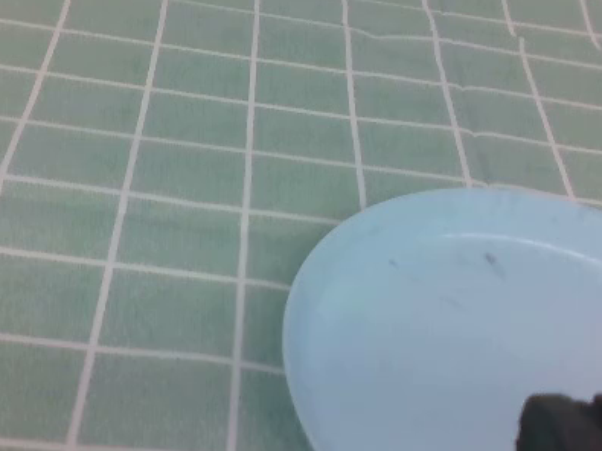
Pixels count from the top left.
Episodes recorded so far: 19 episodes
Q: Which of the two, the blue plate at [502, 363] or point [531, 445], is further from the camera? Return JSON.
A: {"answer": "blue plate at [502, 363]"}
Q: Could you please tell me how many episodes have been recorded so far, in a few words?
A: 19 episodes
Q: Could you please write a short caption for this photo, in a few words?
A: Plate on a checked cloth
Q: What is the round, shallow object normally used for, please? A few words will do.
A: Serving or holding food
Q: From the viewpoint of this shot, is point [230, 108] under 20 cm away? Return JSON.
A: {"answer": false}
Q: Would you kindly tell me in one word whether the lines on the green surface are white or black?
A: White
